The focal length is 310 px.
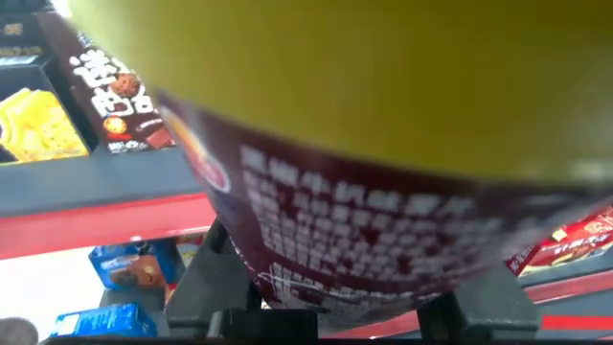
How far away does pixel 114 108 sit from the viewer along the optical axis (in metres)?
0.32

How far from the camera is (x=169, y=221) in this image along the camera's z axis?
1.049 ft

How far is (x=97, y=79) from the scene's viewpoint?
11.69 inches

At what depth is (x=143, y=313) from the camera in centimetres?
56.7

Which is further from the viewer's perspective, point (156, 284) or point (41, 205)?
point (156, 284)

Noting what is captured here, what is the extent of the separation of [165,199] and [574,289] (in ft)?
3.19

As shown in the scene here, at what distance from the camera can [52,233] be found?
299 millimetres

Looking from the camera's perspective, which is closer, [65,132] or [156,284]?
[65,132]

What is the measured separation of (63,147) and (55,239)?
3.98 inches

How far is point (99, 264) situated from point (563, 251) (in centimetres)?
99.5

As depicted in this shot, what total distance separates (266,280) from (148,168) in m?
0.32

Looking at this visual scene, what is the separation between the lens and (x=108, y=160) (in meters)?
0.34

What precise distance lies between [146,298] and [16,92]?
0.46 m

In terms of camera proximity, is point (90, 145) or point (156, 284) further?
point (156, 284)

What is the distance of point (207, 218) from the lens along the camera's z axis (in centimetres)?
32.6

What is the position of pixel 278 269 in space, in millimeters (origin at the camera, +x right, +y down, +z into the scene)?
(-5, 17, 58)

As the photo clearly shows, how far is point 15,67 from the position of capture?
28.4 cm

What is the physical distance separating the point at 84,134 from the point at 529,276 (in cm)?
92.8

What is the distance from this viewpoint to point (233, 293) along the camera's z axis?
0.07 m

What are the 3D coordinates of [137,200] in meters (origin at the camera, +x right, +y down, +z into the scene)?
(-0.166, 0.023, 0.311)

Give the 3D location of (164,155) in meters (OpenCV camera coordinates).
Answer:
(-0.158, -0.024, 0.353)
